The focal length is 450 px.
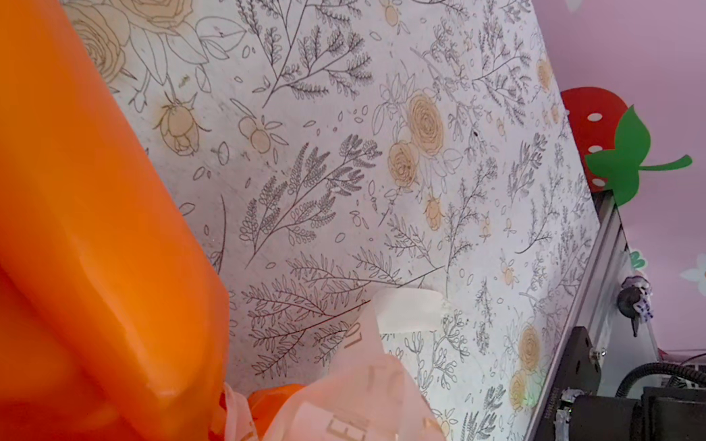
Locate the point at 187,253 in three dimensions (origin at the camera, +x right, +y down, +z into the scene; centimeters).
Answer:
(-4.4, 0.9, 12.0)

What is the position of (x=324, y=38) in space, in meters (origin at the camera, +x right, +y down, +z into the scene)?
(-0.016, -0.089, 0.259)

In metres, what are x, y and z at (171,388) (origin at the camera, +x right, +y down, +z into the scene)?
(-0.043, 0.037, 0.103)

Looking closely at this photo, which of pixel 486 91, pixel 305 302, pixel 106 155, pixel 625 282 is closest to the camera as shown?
pixel 106 155

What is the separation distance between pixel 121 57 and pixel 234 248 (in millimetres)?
79

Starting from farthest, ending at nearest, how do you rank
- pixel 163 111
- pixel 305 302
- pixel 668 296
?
pixel 668 296
pixel 305 302
pixel 163 111

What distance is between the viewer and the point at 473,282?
33.0cm

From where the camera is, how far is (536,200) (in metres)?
0.425

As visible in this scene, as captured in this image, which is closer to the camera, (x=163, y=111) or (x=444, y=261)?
(x=163, y=111)

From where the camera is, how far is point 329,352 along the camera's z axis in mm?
225

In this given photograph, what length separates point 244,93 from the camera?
8.53 inches

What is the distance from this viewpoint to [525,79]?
43.9 cm

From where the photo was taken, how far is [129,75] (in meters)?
0.181

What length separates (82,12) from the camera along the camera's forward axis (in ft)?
0.570

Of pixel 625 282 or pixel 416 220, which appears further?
pixel 625 282

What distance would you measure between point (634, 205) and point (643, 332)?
0.160m

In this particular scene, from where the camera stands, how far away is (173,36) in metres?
0.196

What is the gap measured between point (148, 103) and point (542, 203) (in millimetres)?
360

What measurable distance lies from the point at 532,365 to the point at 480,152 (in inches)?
6.89

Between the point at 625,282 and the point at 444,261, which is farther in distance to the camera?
the point at 625,282

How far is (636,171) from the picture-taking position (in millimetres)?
558

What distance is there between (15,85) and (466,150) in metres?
0.300

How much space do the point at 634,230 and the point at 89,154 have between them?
655 mm
